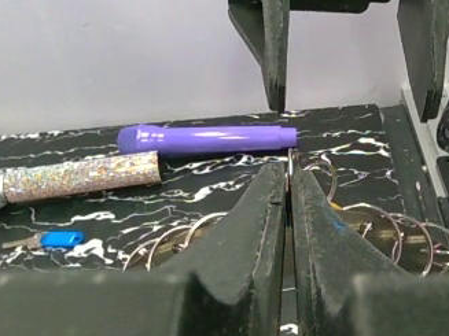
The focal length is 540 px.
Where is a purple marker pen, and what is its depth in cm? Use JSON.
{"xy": [172, 141], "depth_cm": 69.5}
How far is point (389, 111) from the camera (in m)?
0.779
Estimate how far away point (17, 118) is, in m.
0.849
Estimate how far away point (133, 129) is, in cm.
70.3
